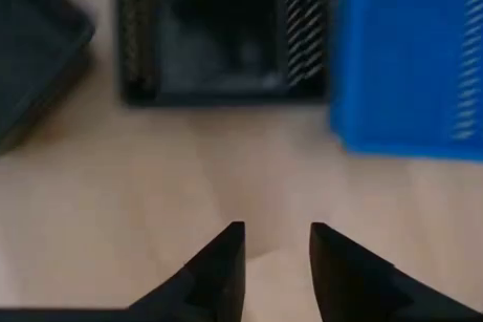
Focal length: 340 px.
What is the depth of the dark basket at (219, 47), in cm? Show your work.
Real size ≈ 13.8 cm
Edge pixels: (117, 48), (327, 48)
Size in pixels = 327 - 117 = 210 px
Distance from the camera = focal length · real size / size in pixels = 340 · 13.8 / 210 = 22.3 cm
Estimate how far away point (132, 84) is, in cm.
21.8
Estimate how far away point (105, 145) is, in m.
0.22
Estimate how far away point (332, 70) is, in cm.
23.0
